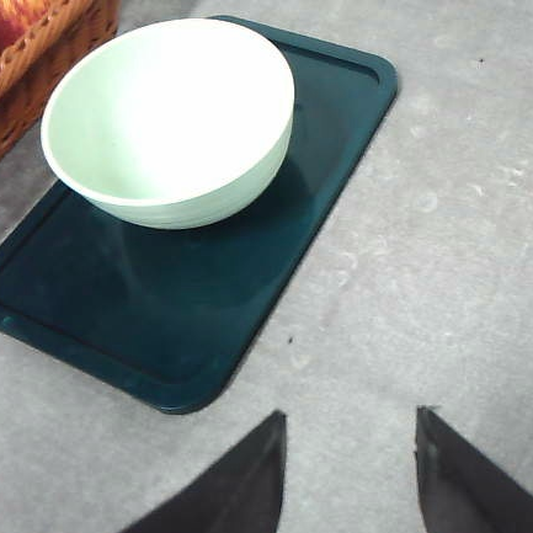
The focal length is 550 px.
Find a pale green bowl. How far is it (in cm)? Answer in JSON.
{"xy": [168, 126], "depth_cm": 34.3}
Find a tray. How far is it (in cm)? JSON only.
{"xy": [154, 310], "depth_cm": 30.2}
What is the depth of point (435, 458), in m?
0.101
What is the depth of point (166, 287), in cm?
30.9
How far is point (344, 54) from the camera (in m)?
0.383
